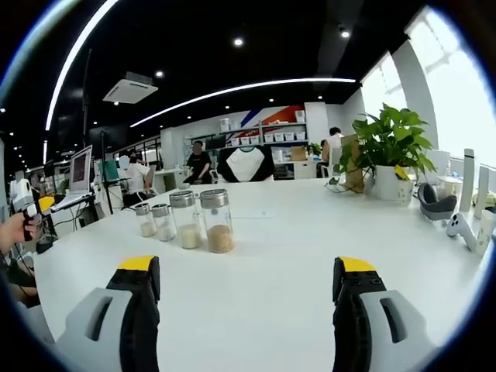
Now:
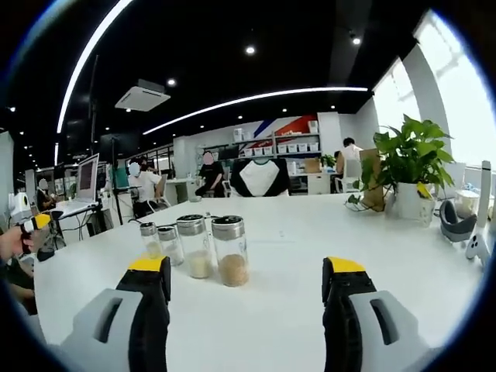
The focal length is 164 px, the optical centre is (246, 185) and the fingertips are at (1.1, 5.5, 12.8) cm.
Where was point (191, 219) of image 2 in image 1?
[181, 194]
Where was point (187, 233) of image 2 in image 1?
[178, 205]
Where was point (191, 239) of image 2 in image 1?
[182, 212]
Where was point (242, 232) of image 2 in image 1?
[227, 202]
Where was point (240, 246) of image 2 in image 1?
[225, 216]
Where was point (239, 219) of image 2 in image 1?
[223, 190]
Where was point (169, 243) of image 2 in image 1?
[162, 220]
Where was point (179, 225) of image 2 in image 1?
[171, 199]
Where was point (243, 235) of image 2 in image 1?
[228, 206]
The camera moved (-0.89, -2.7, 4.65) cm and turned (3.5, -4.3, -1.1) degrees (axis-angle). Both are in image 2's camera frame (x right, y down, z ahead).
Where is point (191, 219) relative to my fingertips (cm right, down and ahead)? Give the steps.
In image 1: (181, 194)
Lens distortion: too large to triangulate
Depth ≈ 28.0 cm
Right of the camera ≈ -10.0 cm
Down from the camera ≈ 6.2 cm
From the fingertips = (right, down, depth) − fingertips = (-10.0, 6.2, 28.0) − (1.1, 5.5, 12.8) = (-11.1, 0.7, 15.2) cm
Would the fingertips close on that exact spot? no
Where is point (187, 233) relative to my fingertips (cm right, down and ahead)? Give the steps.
In image 1: (178, 205)
Lens distortion: too large to triangulate
Depth ≈ 26.5 cm
Right of the camera ≈ -10.4 cm
Down from the camera ≈ 8.5 cm
From the fingertips = (right, down, depth) − fingertips = (-10.4, 8.5, 26.5) − (1.1, 5.5, 12.8) = (-11.5, 3.0, 13.7) cm
Would the fingertips close on that exact spot? no
